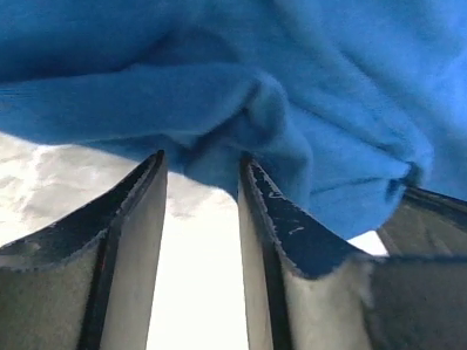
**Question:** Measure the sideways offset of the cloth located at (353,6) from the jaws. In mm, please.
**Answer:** right: 52

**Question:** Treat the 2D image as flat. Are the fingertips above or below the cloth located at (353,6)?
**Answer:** below

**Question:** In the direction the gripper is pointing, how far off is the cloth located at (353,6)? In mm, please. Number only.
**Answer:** 49

